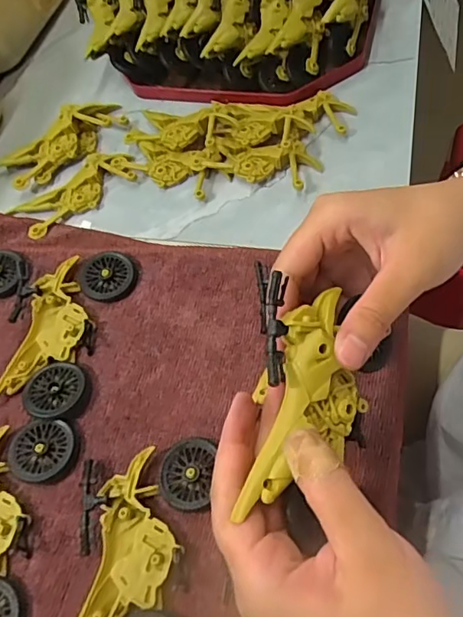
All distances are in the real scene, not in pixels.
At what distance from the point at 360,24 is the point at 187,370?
13.00 inches

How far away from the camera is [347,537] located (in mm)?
190

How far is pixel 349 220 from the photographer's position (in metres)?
0.240

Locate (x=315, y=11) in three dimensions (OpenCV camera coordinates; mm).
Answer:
(73, -260, 433)

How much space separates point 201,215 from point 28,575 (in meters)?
0.247

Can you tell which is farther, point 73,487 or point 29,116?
point 29,116

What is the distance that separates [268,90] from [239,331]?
0.714ft

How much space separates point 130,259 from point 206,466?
154 mm

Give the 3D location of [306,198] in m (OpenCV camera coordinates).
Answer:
(0.057, -0.084, 0.391)

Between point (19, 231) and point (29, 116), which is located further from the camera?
point (29, 116)

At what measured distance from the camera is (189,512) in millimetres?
307

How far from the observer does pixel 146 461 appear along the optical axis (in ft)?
1.042

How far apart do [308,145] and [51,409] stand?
264 millimetres

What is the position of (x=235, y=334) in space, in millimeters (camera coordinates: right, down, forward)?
(3, 16, 349)

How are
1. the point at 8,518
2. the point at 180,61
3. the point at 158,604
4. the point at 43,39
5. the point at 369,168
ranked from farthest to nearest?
1. the point at 43,39
2. the point at 180,61
3. the point at 369,168
4. the point at 8,518
5. the point at 158,604

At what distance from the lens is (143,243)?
0.403 m

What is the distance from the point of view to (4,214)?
0.440 metres

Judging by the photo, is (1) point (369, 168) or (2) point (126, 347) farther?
(1) point (369, 168)

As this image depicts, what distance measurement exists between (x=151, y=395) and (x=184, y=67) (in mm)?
294

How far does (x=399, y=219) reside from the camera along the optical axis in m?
0.237

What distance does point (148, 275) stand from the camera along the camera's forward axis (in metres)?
0.382

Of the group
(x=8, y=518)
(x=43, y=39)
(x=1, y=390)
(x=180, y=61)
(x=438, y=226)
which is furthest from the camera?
(x=43, y=39)

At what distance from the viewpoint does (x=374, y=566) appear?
186mm
